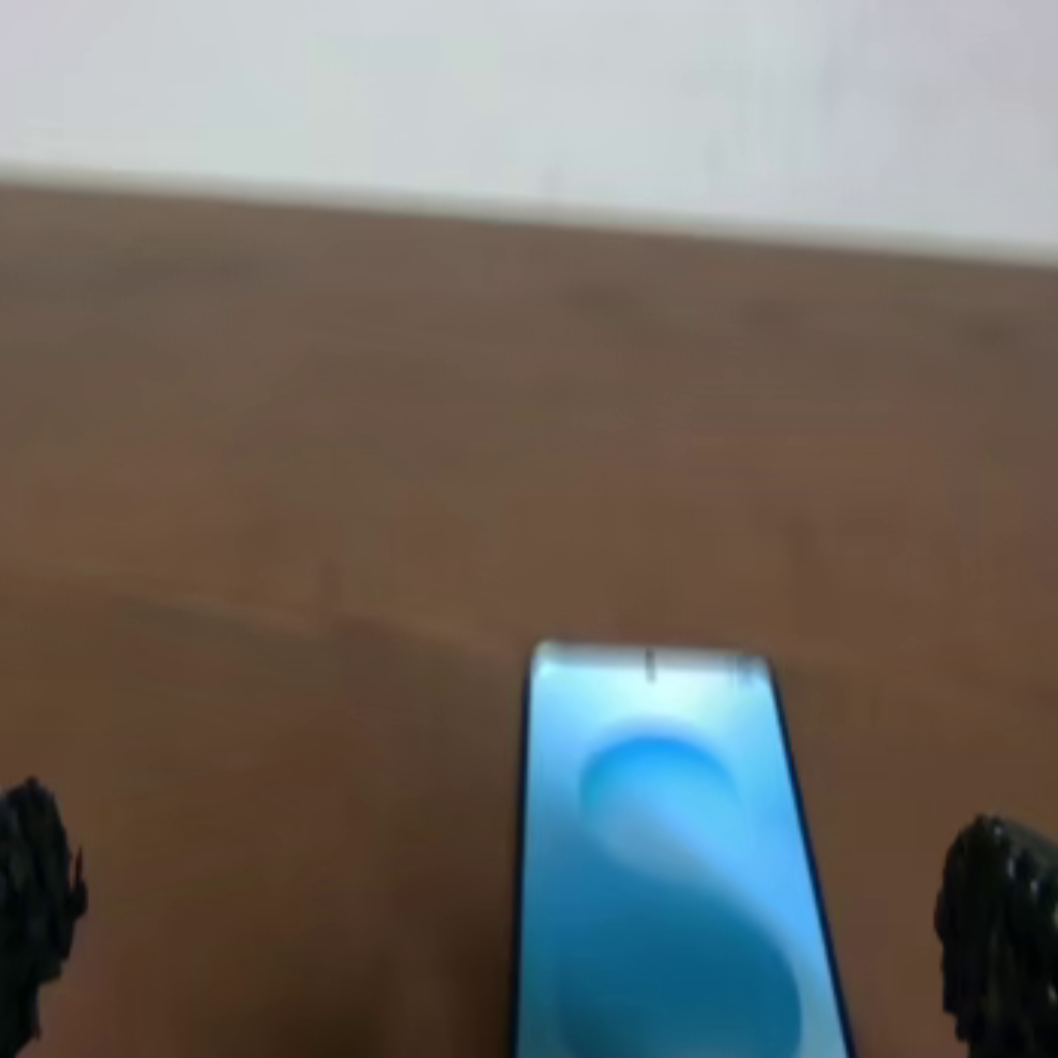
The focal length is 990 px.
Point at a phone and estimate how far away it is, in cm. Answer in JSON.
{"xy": [671, 932], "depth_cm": 22.8}
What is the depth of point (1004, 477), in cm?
38.4
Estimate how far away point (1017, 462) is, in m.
0.394
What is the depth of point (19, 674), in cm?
29.4
